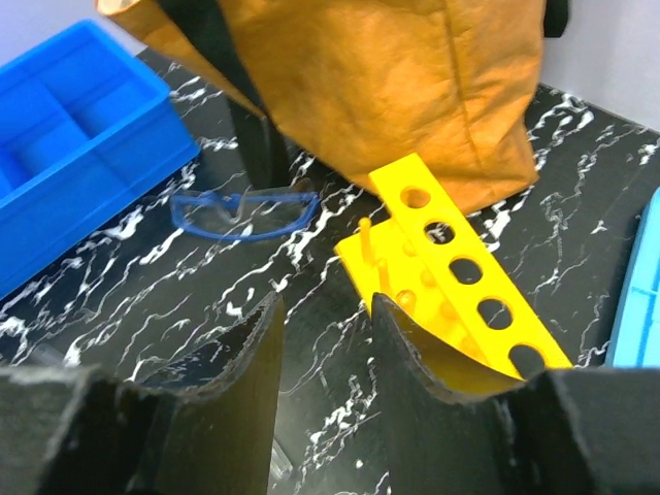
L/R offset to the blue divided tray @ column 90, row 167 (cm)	left: 22.3
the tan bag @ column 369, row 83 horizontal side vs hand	right
